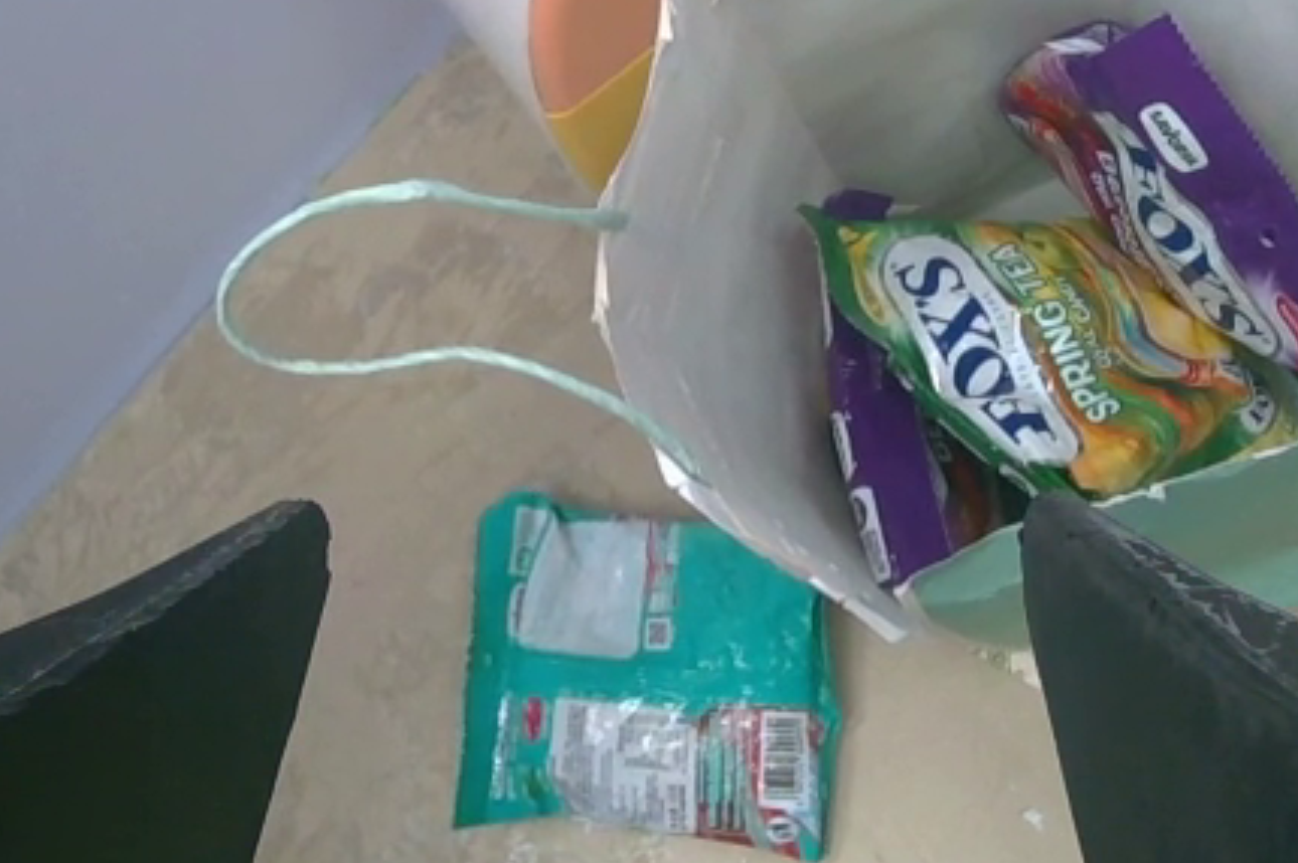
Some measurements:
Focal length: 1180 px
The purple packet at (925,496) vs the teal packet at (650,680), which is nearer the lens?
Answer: The purple packet
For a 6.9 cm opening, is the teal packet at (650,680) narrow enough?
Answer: No
